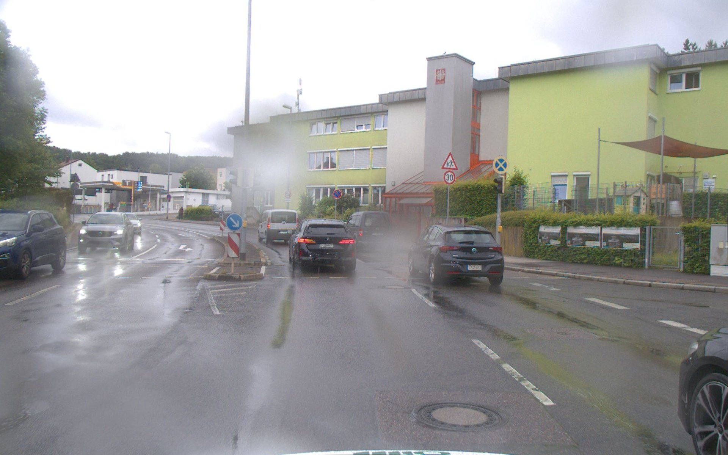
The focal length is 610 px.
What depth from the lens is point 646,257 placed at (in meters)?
19.8

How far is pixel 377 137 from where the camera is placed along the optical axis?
54.3 metres

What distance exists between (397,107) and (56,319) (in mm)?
42698

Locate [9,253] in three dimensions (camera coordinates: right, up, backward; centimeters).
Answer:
(-841, -66, -1427)

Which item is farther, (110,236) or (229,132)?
(229,132)

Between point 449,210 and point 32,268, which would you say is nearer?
point 32,268

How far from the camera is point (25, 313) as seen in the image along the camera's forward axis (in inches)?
376

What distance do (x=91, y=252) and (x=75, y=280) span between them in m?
11.6

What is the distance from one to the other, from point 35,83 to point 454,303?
1954cm

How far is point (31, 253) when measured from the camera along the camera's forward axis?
48.4ft

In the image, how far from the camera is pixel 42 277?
49.3ft

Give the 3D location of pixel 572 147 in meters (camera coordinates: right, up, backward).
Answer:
(12.55, 4.51, -38.00)

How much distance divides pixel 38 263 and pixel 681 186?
34437 millimetres

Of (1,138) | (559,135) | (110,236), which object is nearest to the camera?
(1,138)

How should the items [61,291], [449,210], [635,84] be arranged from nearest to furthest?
[61,291]
[449,210]
[635,84]

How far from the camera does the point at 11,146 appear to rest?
73.9 ft

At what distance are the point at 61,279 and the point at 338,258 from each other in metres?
7.02

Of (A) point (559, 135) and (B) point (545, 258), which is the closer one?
(B) point (545, 258)

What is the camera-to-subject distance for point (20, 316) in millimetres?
9444

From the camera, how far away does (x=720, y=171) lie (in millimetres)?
35334

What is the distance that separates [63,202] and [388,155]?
84.3 feet

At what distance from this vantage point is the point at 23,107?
2306 centimetres

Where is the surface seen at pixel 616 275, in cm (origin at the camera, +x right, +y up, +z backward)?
(678, -135, -1684)
